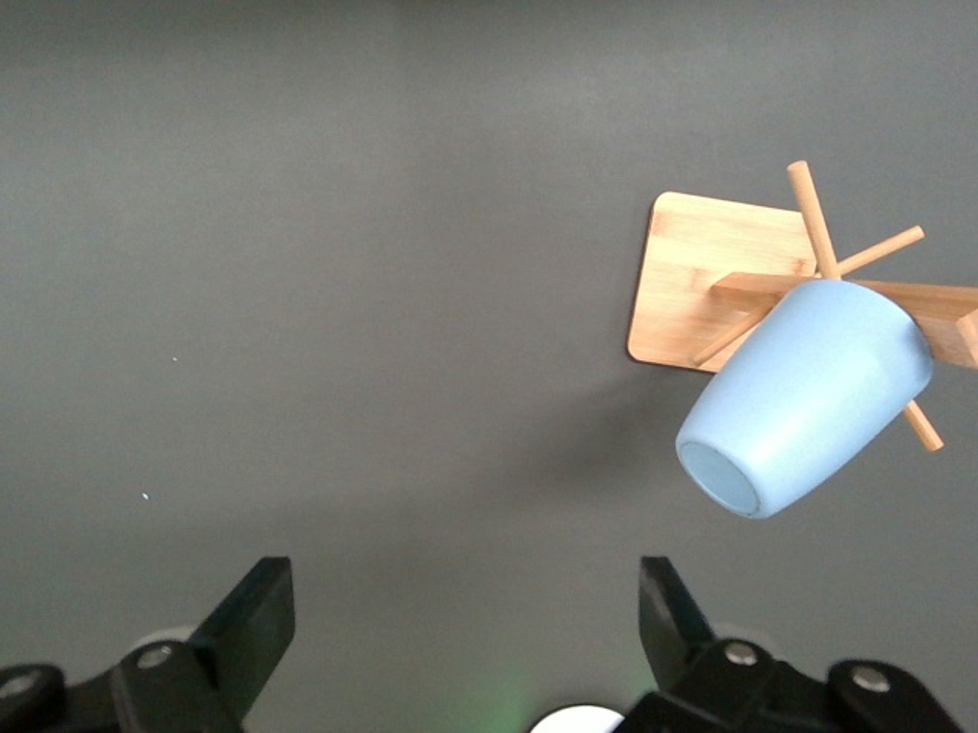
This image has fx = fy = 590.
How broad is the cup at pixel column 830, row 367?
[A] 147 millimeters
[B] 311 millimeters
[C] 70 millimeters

[C] 70 millimeters

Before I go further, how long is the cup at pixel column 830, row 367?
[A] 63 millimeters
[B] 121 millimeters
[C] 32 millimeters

[B] 121 millimeters

